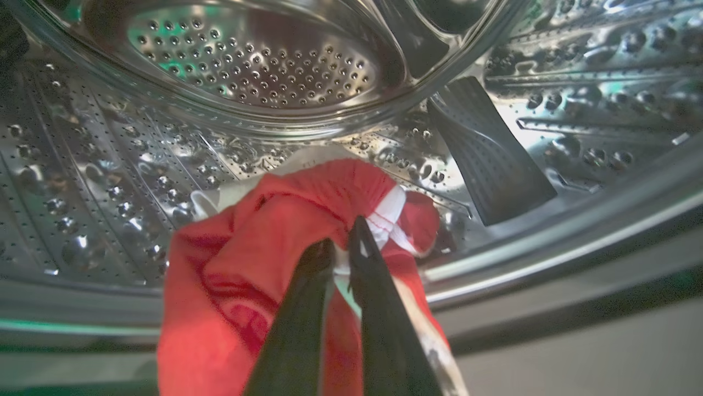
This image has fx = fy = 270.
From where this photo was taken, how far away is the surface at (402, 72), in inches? 12.8
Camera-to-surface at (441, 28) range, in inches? 11.4
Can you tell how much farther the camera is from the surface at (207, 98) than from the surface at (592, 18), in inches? 4.6
